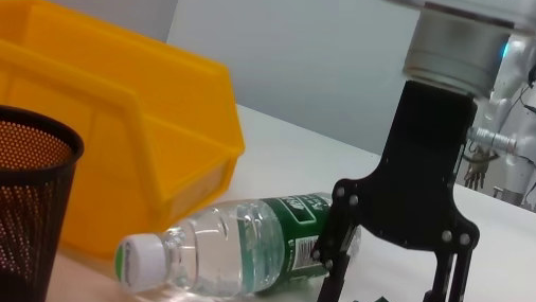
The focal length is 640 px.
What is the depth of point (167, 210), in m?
0.407
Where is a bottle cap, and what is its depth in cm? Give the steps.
Pixel: (140, 255)
Endpoints: (138, 234), (143, 290)
Size in the image = sqrt((143 - 138)^2 + (290 - 234)^2) = 56 px
Real size ≈ 3.1 cm
Distance from the camera = focal length * real size / size in the image = 640 * 3.1 / 56 = 35.4 cm
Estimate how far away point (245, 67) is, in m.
0.904
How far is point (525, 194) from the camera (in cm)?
191.5
